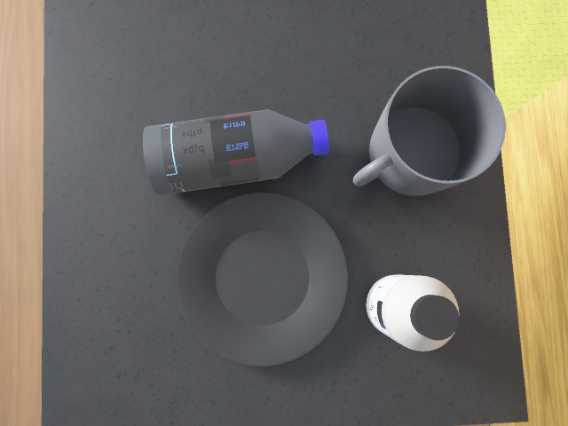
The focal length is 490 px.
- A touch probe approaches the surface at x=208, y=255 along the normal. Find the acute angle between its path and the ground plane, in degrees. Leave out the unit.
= 65
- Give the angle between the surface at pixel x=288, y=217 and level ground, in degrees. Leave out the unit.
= 20
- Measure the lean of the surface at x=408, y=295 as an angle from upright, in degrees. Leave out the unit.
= 33
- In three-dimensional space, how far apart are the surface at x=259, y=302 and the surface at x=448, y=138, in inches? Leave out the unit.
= 9
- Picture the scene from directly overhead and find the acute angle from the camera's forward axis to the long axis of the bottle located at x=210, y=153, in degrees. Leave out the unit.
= 77
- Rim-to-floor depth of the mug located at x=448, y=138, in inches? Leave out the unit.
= 3
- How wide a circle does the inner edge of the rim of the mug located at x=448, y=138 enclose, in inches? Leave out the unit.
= 3
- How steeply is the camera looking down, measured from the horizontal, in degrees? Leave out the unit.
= 83
